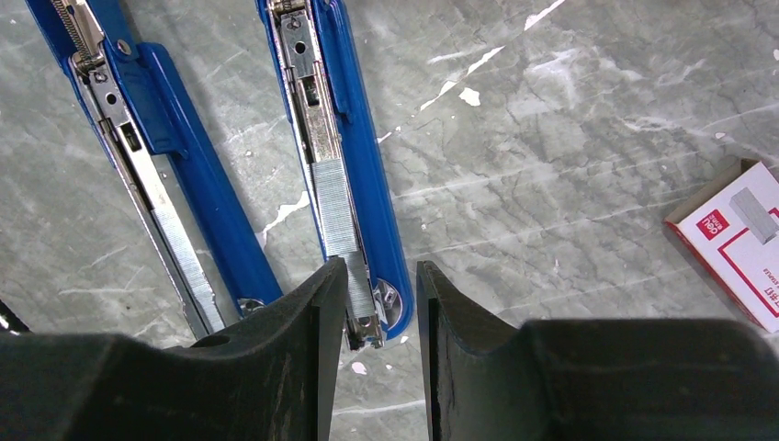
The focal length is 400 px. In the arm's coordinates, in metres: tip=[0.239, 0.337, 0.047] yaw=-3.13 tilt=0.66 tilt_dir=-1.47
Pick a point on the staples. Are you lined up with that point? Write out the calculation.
Staples: at (334, 207)
Spot straight below the gripper: (387, 250)
Error right in the image ≈ -0.020 m
Error up in the image ≈ 0.021 m
Image right, in the arm's axes = (cos(yaw), sin(yaw)) = (cos(-3.13), sin(-3.13)) = (-1.000, -0.012)
Image up, in the arm's axes = (-sin(yaw), cos(yaw)) = (0.012, -1.000)
Move = error right × image right + error up × image up = -0.020 × (-1.000, -0.012) + 0.021 × (0.012, -1.000) = (0.020, -0.021) m
Target = tip + move = (0.239, 0.337) + (0.020, -0.021) = (0.259, 0.316) m
Distance to move = √(0.020² + (-0.021)²) = 0.029 m
Lined up (within 0.02 m)? 0.029 ≥ 0.02, so no
